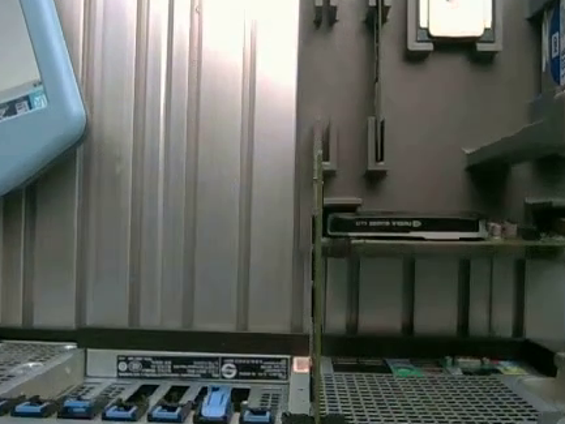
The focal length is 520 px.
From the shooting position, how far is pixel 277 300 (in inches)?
14.46

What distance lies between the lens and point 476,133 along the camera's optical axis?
362 millimetres

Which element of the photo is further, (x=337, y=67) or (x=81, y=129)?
(x=337, y=67)

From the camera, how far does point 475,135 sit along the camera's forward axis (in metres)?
0.362

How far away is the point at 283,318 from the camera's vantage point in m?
0.367

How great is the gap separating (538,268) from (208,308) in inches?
9.43

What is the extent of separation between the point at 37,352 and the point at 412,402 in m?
0.246

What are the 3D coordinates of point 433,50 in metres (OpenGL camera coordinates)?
(0.107, 0.114, -0.364)

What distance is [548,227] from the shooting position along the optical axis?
334 millimetres

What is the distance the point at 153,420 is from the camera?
0.223 m

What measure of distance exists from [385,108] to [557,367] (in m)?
0.201

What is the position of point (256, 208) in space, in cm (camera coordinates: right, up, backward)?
(-1.9, 0.3, -37.2)

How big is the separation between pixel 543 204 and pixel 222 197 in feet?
0.718

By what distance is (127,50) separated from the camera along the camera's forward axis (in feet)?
1.254

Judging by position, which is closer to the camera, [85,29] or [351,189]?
[351,189]

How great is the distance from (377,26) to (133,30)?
0.579 feet

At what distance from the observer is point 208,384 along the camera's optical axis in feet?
1.125

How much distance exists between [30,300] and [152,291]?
0.091 metres

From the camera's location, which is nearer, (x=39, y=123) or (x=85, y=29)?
(x=39, y=123)

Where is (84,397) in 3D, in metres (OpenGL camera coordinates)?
(-0.123, -0.115, -0.314)

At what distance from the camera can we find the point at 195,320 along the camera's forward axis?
0.368 meters
